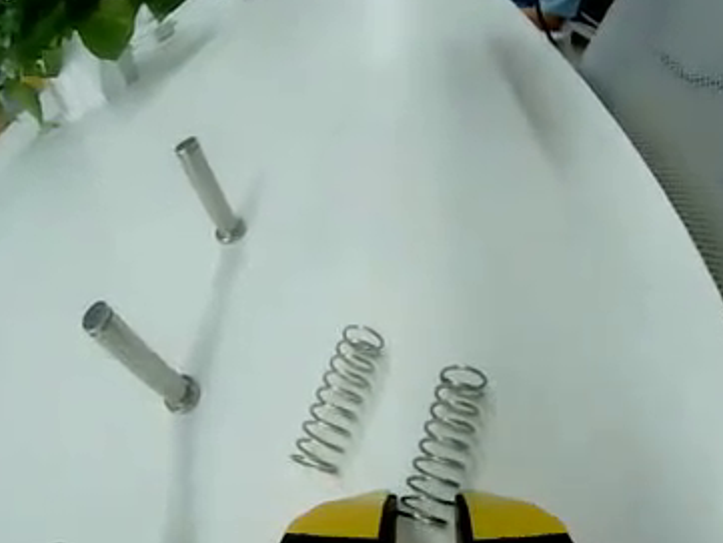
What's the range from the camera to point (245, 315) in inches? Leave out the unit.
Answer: 7.1
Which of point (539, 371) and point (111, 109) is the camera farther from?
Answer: point (111, 109)
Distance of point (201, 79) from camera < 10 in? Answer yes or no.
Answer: No
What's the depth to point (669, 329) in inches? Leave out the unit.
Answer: 5.3
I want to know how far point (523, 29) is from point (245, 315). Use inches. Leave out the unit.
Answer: 15.7
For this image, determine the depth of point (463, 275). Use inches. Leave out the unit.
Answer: 6.8
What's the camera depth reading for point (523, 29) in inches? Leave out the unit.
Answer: 14.6
